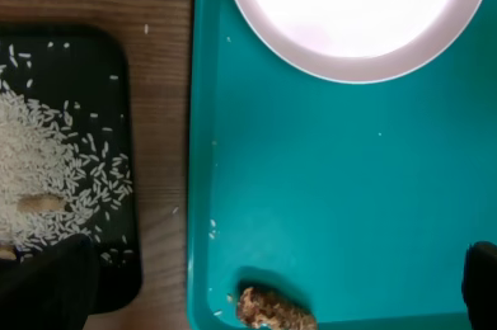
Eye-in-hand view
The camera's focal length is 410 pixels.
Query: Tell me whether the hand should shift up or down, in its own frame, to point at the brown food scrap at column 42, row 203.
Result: down
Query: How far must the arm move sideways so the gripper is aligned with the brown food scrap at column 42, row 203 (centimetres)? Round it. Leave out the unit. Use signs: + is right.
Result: -16
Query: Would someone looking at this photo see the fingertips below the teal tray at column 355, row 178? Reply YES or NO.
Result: YES
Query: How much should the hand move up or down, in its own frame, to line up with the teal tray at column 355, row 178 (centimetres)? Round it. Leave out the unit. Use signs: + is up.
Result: -12
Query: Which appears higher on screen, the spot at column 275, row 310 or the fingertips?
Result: the fingertips
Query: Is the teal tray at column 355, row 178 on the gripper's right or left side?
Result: right
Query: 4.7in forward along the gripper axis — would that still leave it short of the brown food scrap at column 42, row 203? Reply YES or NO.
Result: YES
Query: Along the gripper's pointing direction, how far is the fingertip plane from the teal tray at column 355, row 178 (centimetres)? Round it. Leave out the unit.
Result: 19
